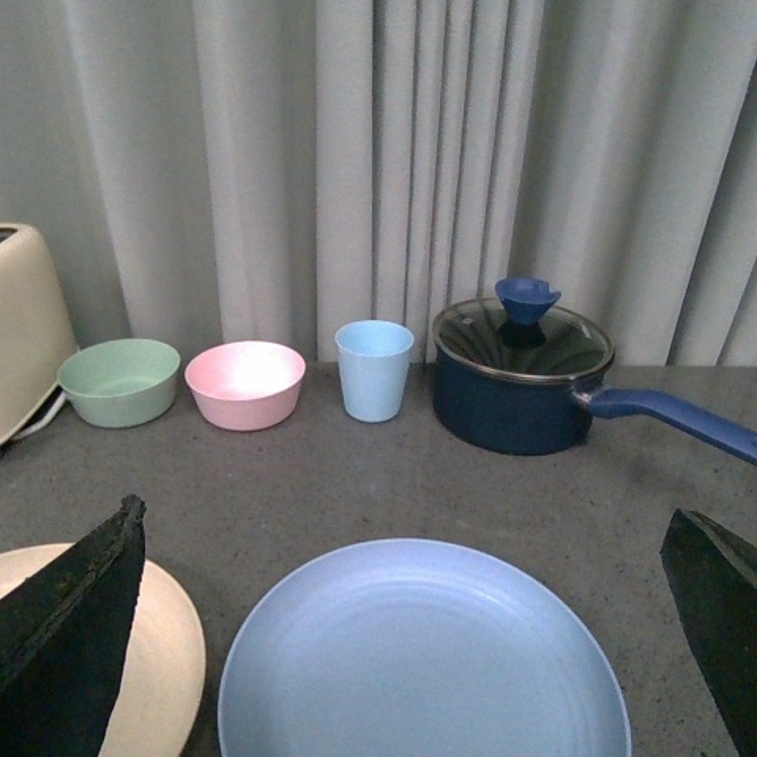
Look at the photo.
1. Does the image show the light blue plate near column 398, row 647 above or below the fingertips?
below
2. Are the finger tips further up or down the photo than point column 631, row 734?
up
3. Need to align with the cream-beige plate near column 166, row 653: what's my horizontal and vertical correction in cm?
left by 12 cm; down by 26 cm
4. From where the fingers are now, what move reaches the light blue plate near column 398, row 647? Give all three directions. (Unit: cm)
right by 2 cm; down by 27 cm; forward by 18 cm
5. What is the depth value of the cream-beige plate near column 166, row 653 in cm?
approx. 37 cm
